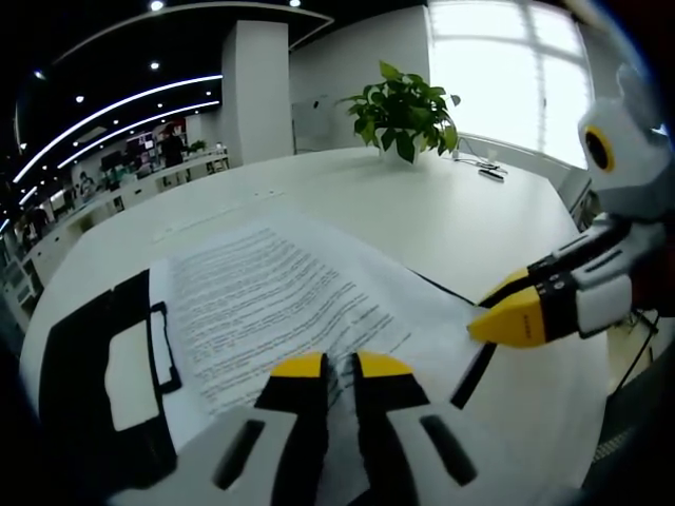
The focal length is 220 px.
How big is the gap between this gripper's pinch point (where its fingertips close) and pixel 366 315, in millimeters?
34

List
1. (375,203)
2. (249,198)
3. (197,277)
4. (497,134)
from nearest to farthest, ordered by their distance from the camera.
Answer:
(197,277)
(375,203)
(249,198)
(497,134)

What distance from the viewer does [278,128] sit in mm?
2426

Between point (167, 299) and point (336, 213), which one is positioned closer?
point (167, 299)

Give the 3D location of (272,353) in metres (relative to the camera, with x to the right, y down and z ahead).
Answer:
(-0.040, 0.060, 0.119)

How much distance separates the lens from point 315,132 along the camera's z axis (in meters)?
2.906

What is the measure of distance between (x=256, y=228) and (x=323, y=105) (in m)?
3.137

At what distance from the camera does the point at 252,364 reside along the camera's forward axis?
112mm

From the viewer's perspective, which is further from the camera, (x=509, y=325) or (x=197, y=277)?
(x=197, y=277)

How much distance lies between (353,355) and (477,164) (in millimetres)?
1112

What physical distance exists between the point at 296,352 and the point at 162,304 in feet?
0.458

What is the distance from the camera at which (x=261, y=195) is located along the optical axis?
0.438 m

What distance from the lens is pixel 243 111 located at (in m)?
2.003

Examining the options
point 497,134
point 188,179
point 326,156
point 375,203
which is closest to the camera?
point 375,203

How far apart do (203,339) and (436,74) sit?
102.30 inches

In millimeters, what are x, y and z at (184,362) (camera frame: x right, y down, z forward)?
(-103, 72, 106)

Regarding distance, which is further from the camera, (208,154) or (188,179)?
(208,154)

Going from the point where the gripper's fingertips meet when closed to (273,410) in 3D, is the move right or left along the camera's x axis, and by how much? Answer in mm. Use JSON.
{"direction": "left", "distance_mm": 25}

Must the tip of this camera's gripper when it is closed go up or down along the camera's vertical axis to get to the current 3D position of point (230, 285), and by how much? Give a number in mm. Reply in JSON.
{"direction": "up", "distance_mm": 31}

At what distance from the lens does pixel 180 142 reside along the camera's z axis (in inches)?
116.88

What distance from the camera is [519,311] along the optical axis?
0.081 metres

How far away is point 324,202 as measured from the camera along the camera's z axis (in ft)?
1.210

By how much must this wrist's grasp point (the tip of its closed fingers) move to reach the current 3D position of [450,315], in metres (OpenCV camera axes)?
(0.071, -0.016, 0.016)

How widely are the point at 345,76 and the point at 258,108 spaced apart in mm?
1236

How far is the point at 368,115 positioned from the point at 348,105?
2.318 m

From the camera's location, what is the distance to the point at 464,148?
175.3cm

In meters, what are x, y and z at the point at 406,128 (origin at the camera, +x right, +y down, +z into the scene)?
(0.198, -0.372, 0.566)
